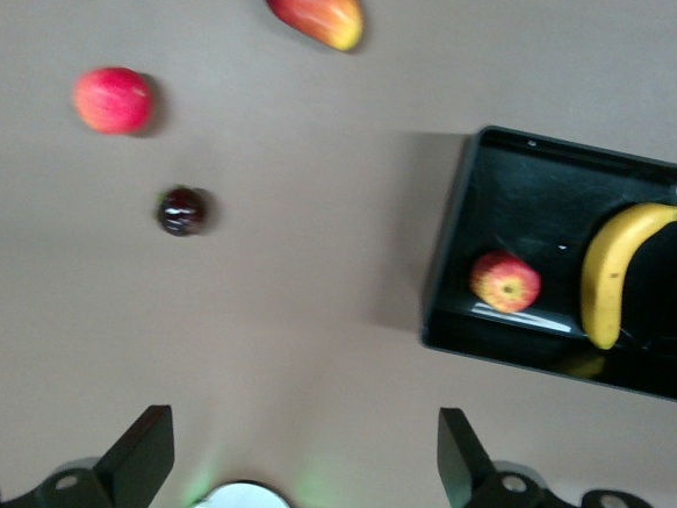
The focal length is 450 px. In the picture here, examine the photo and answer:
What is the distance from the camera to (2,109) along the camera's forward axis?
22.27 inches

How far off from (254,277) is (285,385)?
168 mm

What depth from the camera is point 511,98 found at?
51.4 centimetres

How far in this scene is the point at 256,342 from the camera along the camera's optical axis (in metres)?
0.63

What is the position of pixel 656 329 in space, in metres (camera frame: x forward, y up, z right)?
(0.574, -0.097, 0.407)

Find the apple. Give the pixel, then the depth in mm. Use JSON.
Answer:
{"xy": [506, 283], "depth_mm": 508}

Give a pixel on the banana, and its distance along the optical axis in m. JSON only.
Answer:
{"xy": [614, 272], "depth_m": 0.519}

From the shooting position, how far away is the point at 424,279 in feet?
1.92

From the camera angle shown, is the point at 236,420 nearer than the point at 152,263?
No

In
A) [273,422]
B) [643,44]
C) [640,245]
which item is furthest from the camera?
[273,422]

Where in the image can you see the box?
(452,256)

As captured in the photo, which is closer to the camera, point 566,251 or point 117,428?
point 566,251

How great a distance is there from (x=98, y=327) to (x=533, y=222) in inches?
24.09

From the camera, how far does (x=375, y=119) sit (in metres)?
0.53

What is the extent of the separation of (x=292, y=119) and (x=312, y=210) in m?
0.11

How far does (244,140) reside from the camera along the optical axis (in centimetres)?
55.1

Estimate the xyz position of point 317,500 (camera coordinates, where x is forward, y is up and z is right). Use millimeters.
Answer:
(698, -388, -33)

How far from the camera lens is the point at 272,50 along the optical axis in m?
0.52

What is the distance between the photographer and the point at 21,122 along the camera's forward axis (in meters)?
0.57

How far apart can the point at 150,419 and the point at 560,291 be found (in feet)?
1.82
